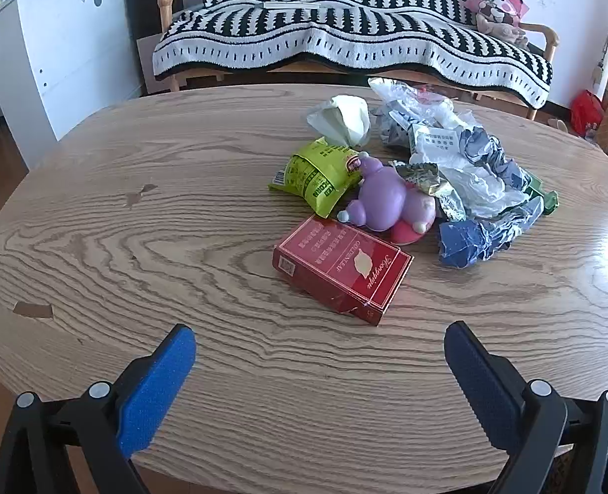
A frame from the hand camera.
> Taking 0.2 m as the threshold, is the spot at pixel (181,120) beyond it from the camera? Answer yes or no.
yes
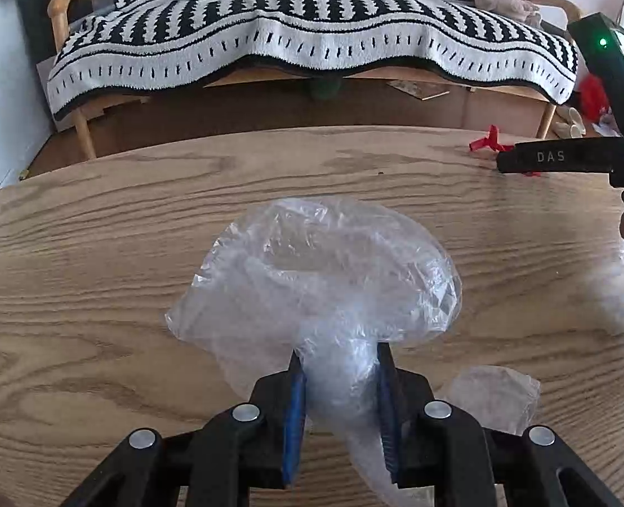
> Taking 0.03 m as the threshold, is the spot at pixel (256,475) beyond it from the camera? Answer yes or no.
yes
